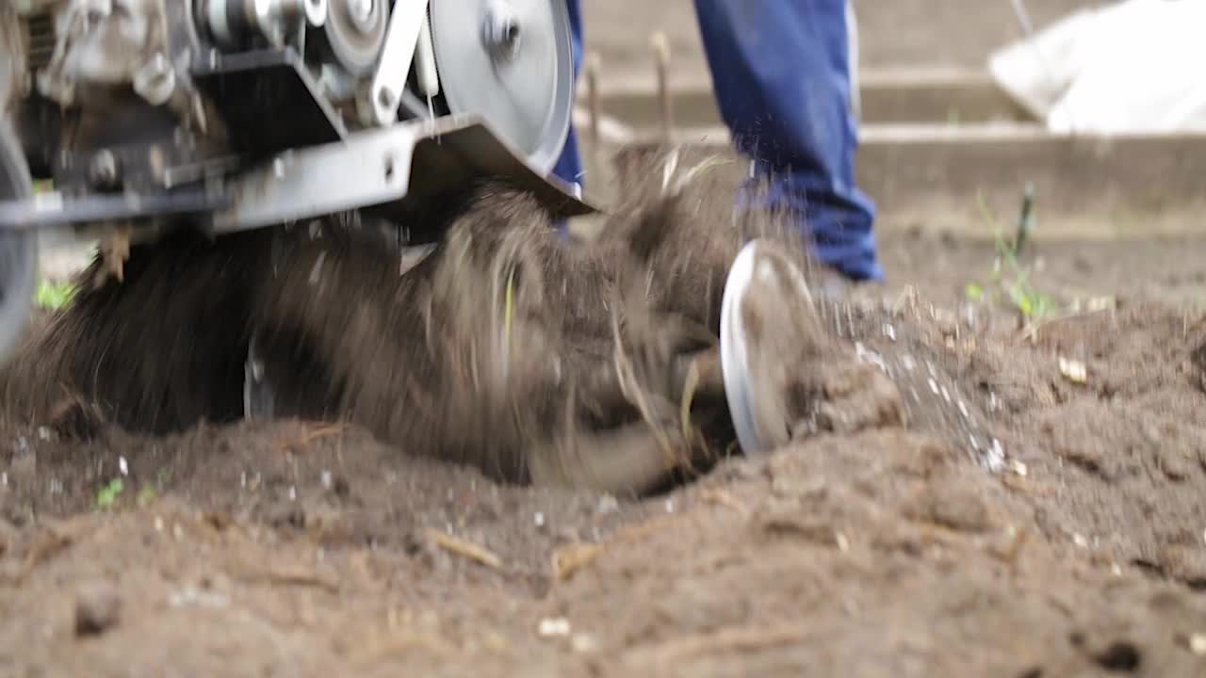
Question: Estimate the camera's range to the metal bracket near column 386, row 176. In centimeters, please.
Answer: Approximately 171.6 centimeters.

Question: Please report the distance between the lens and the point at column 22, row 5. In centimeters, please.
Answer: Approximately 167.1 centimeters.

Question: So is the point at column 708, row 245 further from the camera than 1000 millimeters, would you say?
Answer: Yes.

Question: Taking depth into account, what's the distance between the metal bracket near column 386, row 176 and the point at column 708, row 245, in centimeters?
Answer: Approximately 32.0 centimeters.

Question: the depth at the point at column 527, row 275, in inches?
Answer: Approximately 70.4 inches.

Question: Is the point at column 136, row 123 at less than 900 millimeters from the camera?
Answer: No.

